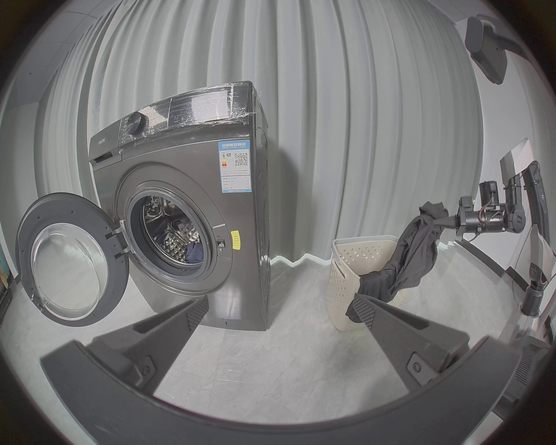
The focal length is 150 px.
range to the drum located at (170, 231) (millimeters) = 691
deeper of point (193, 340) and point (307, 217) = point (307, 217)
point (294, 247) rearward offset from point (348, 271) (millimeters) = 499
point (273, 160) distance from lens (millimeters) = 777
depth reading for point (279, 211) (millimeters) = 923
camera-to-point (288, 105) distance (millimeters) = 663
Distance (the drum located at (170, 231), point (288, 105)) (millimeters) = 905
